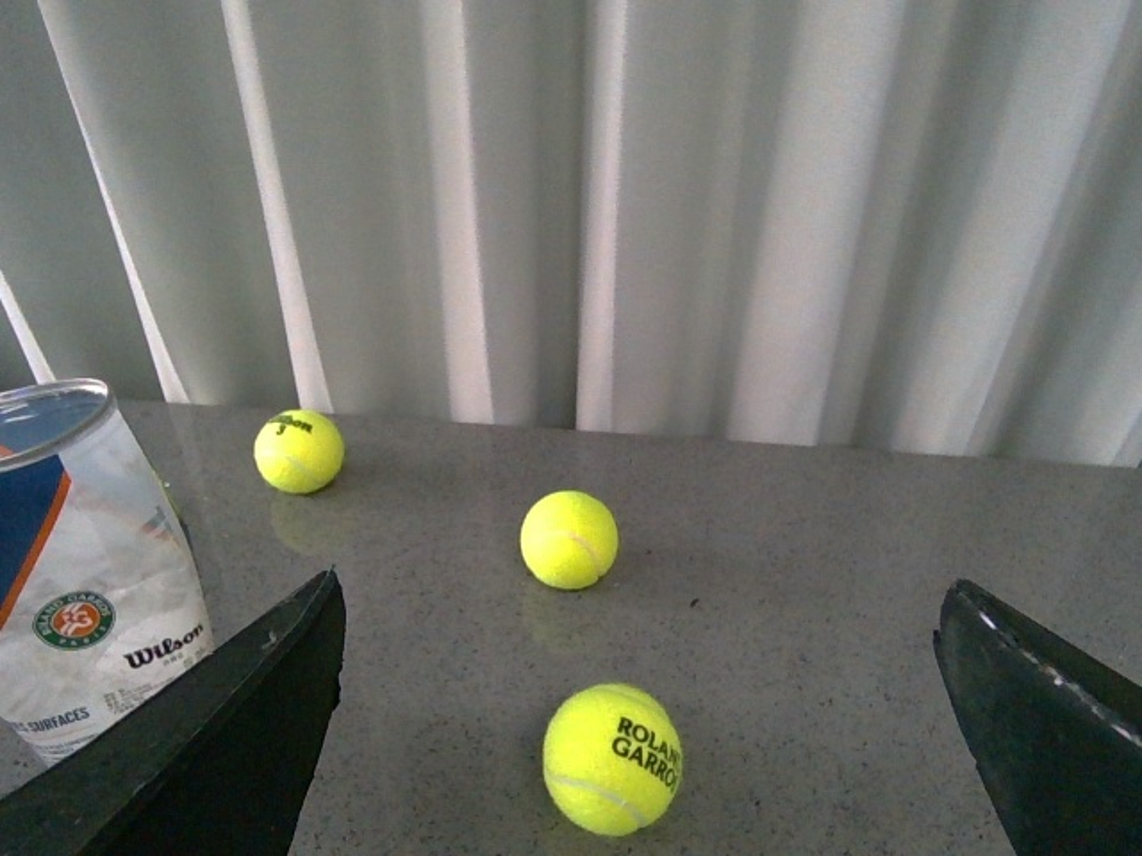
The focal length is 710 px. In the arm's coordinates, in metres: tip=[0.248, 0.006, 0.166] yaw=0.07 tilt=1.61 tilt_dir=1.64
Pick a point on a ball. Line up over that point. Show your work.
Ball: at (612, 748)
Going straight down, the gripper lands: below the image
Gap right in the image ~ 0.008 m
Gap up in the image ~ 0.139 m
Image right, in the arm's axes = (cos(yaw), sin(yaw)) = (cos(0.07), sin(0.07)) = (0.998, 0.070)
Image up, in the arm's axes = (-sin(yaw), cos(yaw)) = (-0.070, 0.998)
Move = gap right * image right + gap up * image up = 0.008 * (0.998, 0.070) + 0.139 * (-0.070, 0.998) = (-0.002, 0.139) m
New position = tip + move = (0.248, 0.006) + (-0.002, 0.139) = (0.246, 0.145) m
Distance to move = sqrt((-0.002)**2 + 0.139**2) = 0.139 m
Lined up before moving (within 0.02 m)? 0.139 >= 0.02, so no
